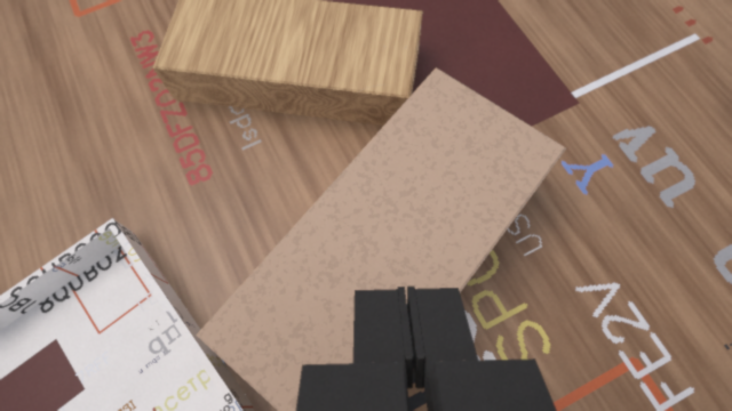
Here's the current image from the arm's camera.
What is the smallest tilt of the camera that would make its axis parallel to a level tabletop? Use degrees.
about 68°
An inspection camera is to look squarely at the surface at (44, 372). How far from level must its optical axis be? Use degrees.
about 90°
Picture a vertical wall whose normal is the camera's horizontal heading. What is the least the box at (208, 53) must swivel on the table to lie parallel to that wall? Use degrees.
about 9°
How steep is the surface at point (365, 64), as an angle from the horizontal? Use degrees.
about 0°
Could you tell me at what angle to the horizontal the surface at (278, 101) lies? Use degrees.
about 90°
